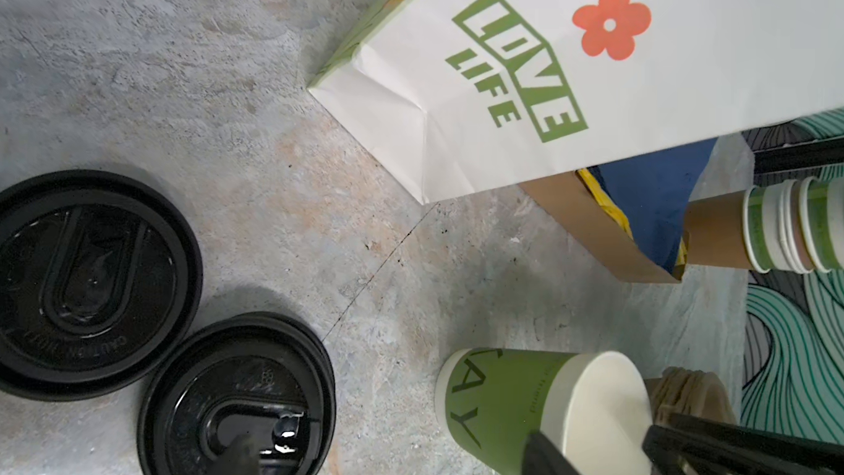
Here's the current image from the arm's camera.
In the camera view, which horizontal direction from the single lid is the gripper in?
Right.
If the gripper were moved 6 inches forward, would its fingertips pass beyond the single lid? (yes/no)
Yes.
